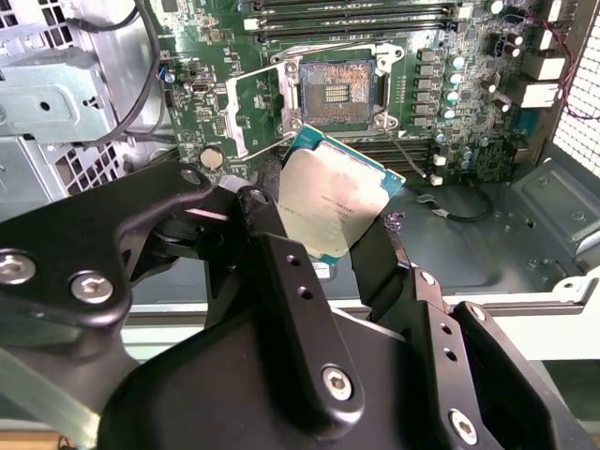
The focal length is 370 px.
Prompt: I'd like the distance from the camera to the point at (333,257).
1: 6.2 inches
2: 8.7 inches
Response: 1

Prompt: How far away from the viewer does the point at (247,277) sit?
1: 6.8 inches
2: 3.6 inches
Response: 2

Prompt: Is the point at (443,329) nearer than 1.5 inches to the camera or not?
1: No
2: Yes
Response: 1

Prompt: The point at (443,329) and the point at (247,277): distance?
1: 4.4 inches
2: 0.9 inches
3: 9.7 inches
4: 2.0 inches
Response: 4

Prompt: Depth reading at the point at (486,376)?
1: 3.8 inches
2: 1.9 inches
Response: 1

